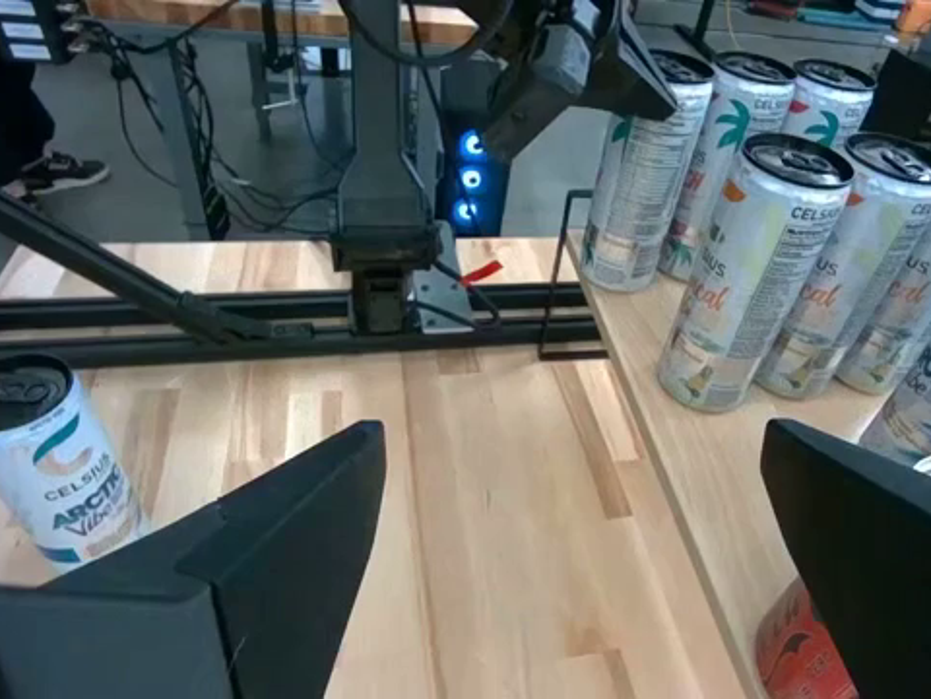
Query: Seen from the reverse side of a transparent slide of this photo, which side of the Arctic Vibe can at column 897, row 195 is the white can at column 26, row 428 on: right or left?
Result: right
Query: Going left to right through the image, is the Arctic Vibe can at column 897, row 195 the first of the Arctic Vibe can at column 897, row 195 and the white can at column 26, row 428 you would count?
Result: no
Query: Turn the image a quarter turn counterclockwise. Which of the Arctic Vibe can at column 897, row 195 or the white can at column 26, row 428 would then be further right?
Result: the white can
Query: Printing this photo line by line beginning at the top, would the white can at column 26, row 428 start printing earlier than the Arctic Vibe can at column 897, row 195?
Result: no
